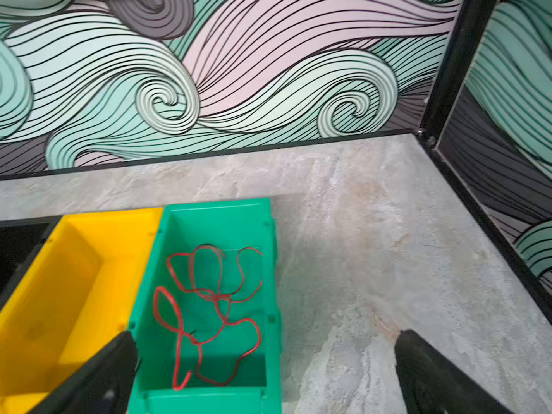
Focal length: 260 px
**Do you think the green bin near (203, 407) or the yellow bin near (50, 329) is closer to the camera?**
The green bin is closer to the camera.

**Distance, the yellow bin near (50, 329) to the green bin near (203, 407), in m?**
0.182 m

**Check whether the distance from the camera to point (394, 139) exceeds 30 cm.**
Yes

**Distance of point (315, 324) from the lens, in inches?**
About 11.1 in from the camera.

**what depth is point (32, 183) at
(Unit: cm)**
Point (32, 183) sits about 46.3 cm away.

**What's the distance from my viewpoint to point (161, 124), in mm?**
I'd say 478 mm.

